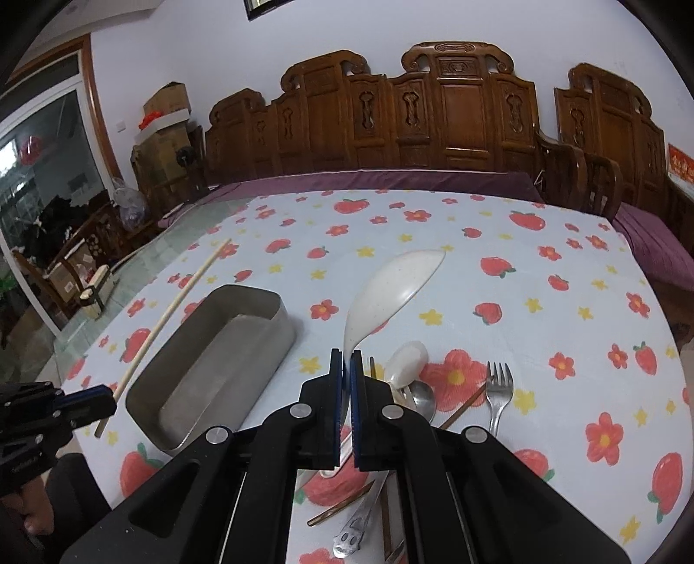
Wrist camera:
(1) Estimate the depth separation of pixel [482, 110] relative to pixel [374, 227]. (in cm)
Solution: 37.5 centimeters
(2) How much distance separates the camera from pixel [186, 186] (cm)?
Solution: 157.5 centimeters
(3) Find which of pixel [498, 332] and pixel [504, 195] lies farther from the camera.
Solution: pixel [504, 195]
(4) Give me the depth of pixel [538, 172]. (in cm)
Solution: 81.8 centimeters
(5) From where this photo was taken, how far away is pixel [350, 300] (cm)?
Solution: 34.5 centimeters
(6) Please give distance of pixel [482, 110] from pixel [374, 227]. (in cm)
Solution: 94.9 centimeters
